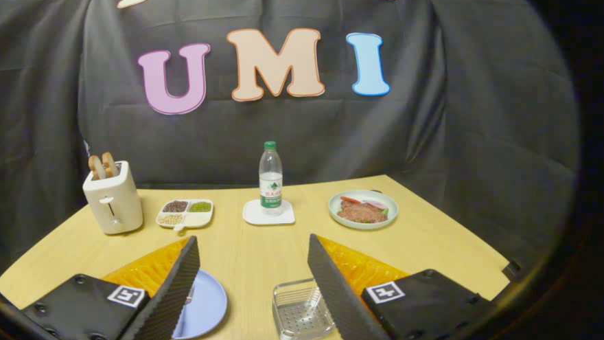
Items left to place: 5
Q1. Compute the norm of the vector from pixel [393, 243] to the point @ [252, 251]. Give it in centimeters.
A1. 32.7

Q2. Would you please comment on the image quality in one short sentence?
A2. The scene is fairly evenly lit and clear, with dark, rounded edges at the corners.

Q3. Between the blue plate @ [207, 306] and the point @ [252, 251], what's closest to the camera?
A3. blue plate

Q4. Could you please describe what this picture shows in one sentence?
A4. Two gripper fingers with yellow-orange parts reach over a light wooden table set with a bottle, a toaster, plates of items and a wire basket, in front of a dark cloth backdrop with large letters.

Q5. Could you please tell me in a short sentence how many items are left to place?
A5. There are 5 items left to place.

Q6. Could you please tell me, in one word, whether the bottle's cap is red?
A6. Green.

